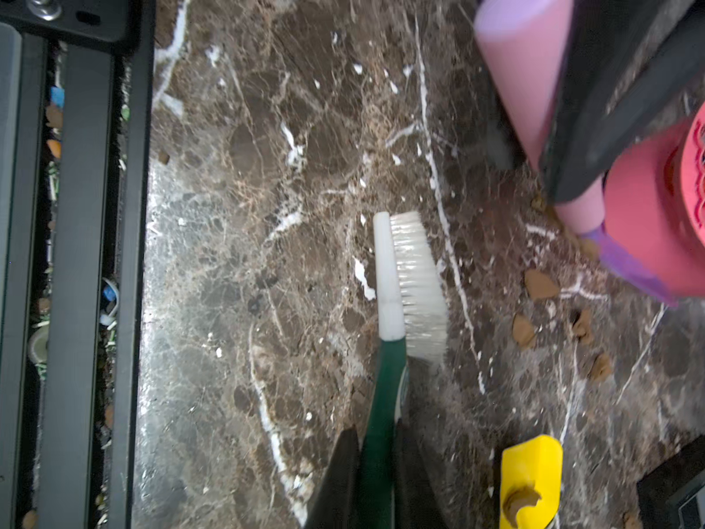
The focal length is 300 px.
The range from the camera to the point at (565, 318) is 28 centimetres.
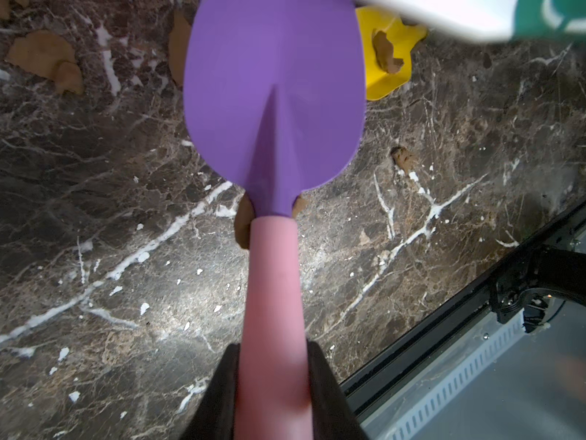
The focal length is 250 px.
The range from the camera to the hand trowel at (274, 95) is 9 centimetres.
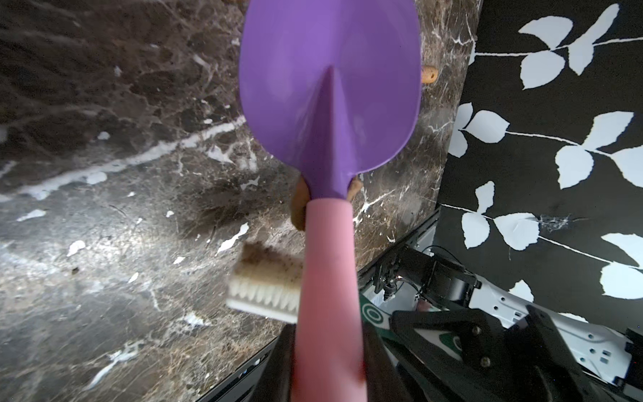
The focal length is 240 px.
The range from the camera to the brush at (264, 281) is 14 centimetres.
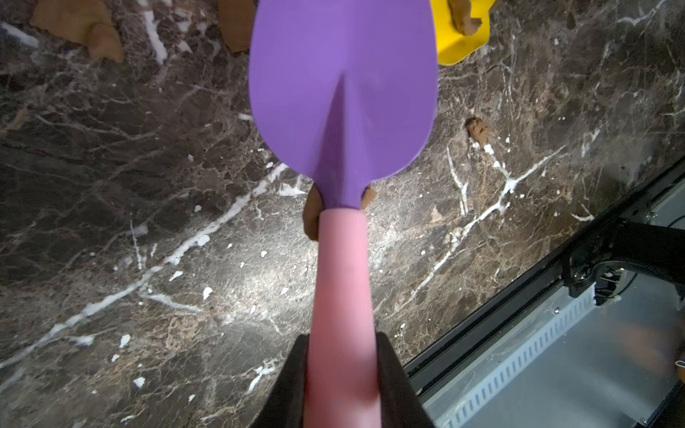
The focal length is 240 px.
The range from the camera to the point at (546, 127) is 27 centimetres.
